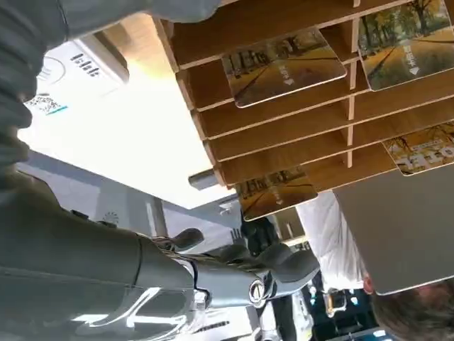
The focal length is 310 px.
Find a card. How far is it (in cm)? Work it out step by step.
Position in the image: (407, 40)
Opposite edges: (361, 55), (452, 28)
Span in the image = √((452 − 361)² + (55 − 28)²) = 95 px
Real span ≈ 5.2 cm
Distance = focal length × real span ÷ span in the image = 310 × 5.2 ÷ 95 = 17.0 cm
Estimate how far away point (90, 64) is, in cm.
20.8
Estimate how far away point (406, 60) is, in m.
0.174
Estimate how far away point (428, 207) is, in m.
0.358
